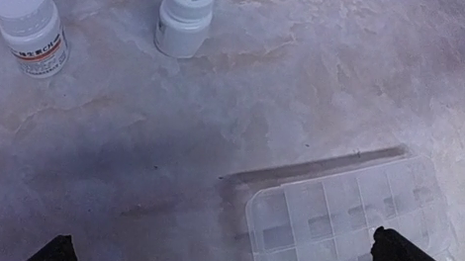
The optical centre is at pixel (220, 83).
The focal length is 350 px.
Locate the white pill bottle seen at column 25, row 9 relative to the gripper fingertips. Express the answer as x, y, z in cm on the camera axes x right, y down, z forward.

-9.1, -8.5, 4.7

